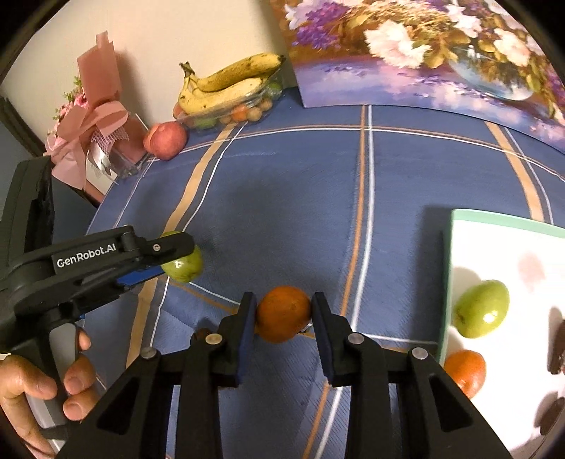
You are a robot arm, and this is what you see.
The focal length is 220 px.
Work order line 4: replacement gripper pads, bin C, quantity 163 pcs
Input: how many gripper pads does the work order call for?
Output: 163 pcs
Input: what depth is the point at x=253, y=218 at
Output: Approx. 21.7 cm
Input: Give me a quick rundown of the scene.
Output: A black handheld gripper reaches over a blue striped tablecloth, with a round orange fruit near its jaw tips. A white board with a pale green edge holds more fruit on the right. Behind are a bowl with bananas, a red fruit, a pink wrapped bouquet and a floral picture.
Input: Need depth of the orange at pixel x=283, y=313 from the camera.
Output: Approx. 10.9 cm
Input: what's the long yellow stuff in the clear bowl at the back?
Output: Those are bananas, sitting on top of other fruit in the bowl.
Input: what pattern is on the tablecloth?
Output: It has crossing stripes in white and orange-tan on a dark blue background.
